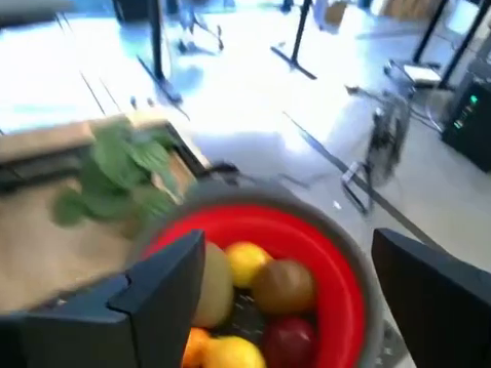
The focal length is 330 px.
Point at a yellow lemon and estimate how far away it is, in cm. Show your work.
Location: (232, 353)
Edge pixels: (206, 352), (259, 352)
Apparent size = 259 − 206 = 53 px
Real size ≈ 4.0 cm
Distance = focal length × real size / apparent size = 330 × 4.0 / 53 = 24.9 cm
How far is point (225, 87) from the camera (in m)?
2.751
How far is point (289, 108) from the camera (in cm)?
267.0
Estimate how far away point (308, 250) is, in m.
0.320
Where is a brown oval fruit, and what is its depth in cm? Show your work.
Location: (282, 282)
Edge pixels: (252, 287), (314, 287)
Apparent size = 314 − 252 = 62 px
Real size ≈ 5.4 cm
Distance = focal length × real size / apparent size = 330 × 5.4 / 62 = 28.7 cm
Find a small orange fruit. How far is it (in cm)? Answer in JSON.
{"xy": [198, 336], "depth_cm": 24.6}
